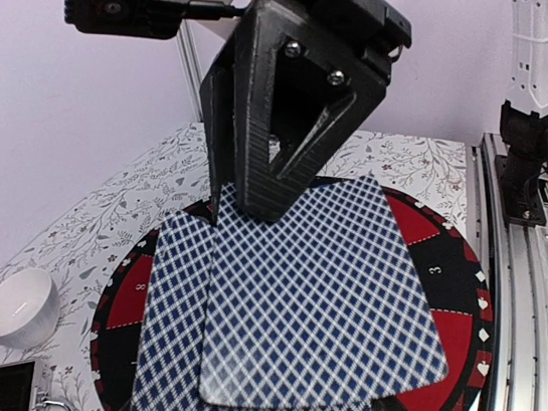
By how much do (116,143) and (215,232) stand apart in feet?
2.336

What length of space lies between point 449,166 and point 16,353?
73.6 cm

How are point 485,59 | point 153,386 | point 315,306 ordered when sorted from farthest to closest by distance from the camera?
point 485,59 > point 315,306 > point 153,386

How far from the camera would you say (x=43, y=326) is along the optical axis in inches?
12.73

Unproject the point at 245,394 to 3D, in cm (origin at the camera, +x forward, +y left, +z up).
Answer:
(6.8, 0.6, -4.2)

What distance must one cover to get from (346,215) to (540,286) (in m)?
0.367

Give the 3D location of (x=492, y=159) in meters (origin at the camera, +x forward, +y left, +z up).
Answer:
(0.552, -0.410, 0.088)

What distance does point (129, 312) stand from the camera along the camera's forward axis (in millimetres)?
383

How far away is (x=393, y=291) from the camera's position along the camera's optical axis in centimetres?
8.6

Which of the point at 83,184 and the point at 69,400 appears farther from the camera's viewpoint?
the point at 83,184

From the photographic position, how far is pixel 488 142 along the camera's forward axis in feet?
1.985

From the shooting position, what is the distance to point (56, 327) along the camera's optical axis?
0.372 meters

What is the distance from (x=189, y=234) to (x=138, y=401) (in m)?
0.050

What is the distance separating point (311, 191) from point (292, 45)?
0.056 meters

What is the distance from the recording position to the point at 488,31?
526 mm

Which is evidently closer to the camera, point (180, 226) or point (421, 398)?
point (180, 226)

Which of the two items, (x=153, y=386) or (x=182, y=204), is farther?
(x=182, y=204)

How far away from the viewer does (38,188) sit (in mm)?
555

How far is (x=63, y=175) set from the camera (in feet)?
1.977

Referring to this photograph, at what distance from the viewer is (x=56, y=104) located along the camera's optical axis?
21.93 inches

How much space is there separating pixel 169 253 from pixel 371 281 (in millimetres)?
56

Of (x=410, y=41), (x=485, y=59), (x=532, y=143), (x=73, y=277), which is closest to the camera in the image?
(x=410, y=41)

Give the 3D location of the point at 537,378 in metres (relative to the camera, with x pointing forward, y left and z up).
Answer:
(0.234, -0.256, -0.164)
